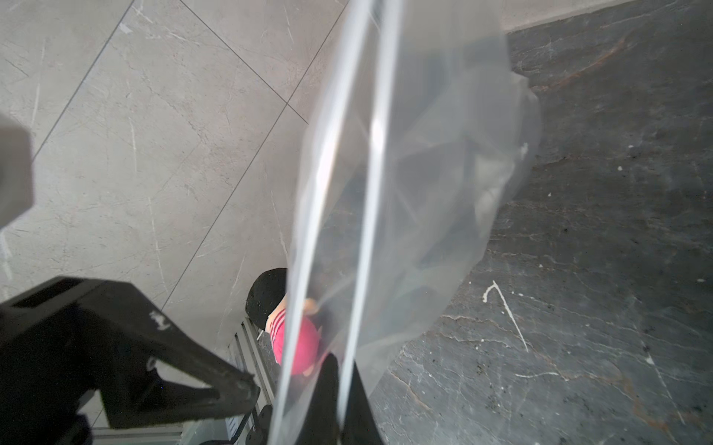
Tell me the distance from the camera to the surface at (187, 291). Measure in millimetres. Seen from the camera, the surface at (187, 291) lies at a depth of 520 millimetres.
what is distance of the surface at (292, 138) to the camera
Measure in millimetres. The distance from the camera to the surface at (292, 138) is 538 millimetres.
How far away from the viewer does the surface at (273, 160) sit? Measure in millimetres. The surface at (273, 160) appears at a camera distance of 532 millimetres.
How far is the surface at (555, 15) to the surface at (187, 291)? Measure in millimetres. Measured in 3D, the distance from the surface at (555, 15) to the surface at (187, 291) is 780 millimetres.
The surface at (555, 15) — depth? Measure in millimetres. The distance between the lens and the surface at (555, 15) is 368 millimetres.
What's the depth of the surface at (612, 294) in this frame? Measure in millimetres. The surface at (612, 294) sits 214 millimetres from the camera.
